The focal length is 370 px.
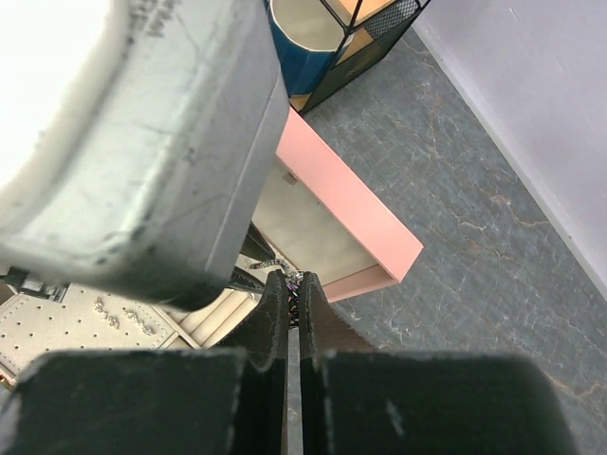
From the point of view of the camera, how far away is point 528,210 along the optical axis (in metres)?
0.535

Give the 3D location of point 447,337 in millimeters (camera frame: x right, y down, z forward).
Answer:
(182, 137, 463)

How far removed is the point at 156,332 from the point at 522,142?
0.546m

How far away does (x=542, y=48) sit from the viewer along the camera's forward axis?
45.1cm

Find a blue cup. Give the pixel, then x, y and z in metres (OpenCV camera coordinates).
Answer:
(305, 29), at (0.004, -0.221, 0.410)

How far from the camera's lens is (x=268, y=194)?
0.848 feet

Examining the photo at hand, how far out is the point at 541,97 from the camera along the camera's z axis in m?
0.486

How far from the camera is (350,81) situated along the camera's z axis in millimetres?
483

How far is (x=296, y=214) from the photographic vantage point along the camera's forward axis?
0.261 metres

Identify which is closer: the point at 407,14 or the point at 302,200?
the point at 302,200

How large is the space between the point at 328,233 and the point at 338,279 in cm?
3.7

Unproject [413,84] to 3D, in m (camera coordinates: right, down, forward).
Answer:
(0.155, -0.201, 0.515)

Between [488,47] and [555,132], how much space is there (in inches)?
5.74

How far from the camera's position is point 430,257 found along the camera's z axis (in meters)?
0.476

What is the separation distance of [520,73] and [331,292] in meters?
0.433

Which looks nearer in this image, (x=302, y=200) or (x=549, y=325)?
(x=302, y=200)

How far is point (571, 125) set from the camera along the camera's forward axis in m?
0.478
